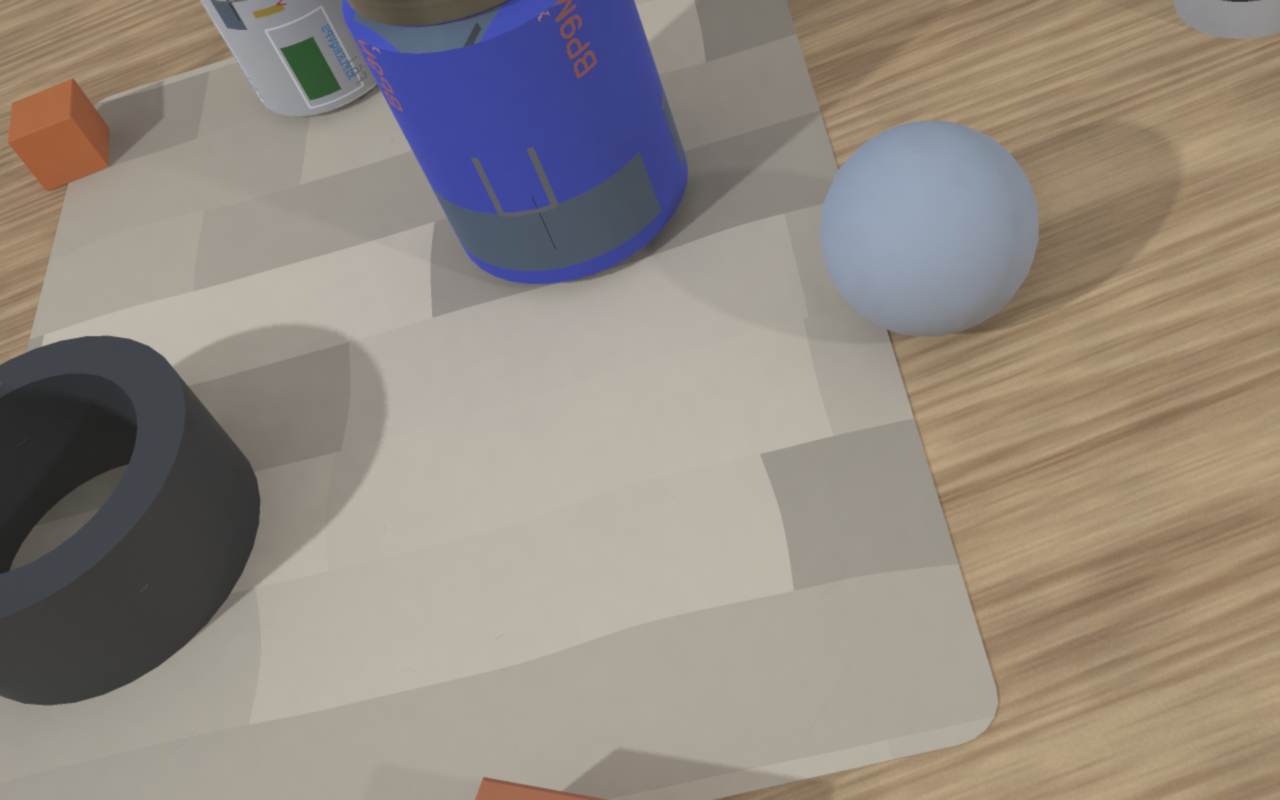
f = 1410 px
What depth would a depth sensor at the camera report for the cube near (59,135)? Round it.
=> 23 inches.
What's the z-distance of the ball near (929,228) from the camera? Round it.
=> It's roughly 15 inches from the lens.
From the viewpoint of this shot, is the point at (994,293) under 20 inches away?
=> Yes
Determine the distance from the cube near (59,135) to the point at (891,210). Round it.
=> I get 15 inches.
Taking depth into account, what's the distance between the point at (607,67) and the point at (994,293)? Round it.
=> Best guess: 5 inches.
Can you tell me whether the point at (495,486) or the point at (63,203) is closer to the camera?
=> The point at (495,486) is closest.
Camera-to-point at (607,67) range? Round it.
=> Somewhere near 17 inches.
